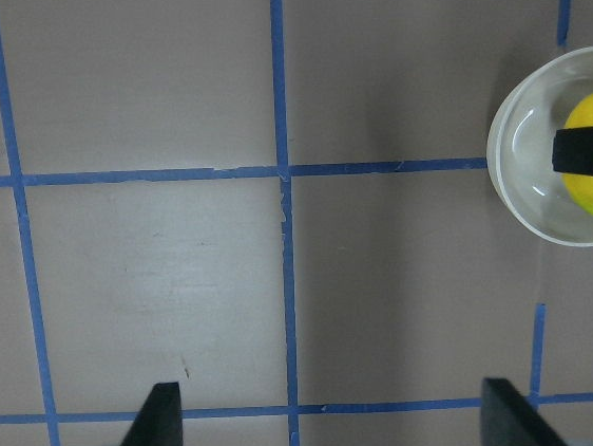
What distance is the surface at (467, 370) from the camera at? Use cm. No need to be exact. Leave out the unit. 49
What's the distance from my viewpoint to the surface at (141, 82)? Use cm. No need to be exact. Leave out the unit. 42
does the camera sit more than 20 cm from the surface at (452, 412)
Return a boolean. True
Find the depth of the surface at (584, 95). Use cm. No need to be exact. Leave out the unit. 43
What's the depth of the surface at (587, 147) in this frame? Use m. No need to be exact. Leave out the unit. 0.30
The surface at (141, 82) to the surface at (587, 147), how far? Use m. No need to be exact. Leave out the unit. 0.34
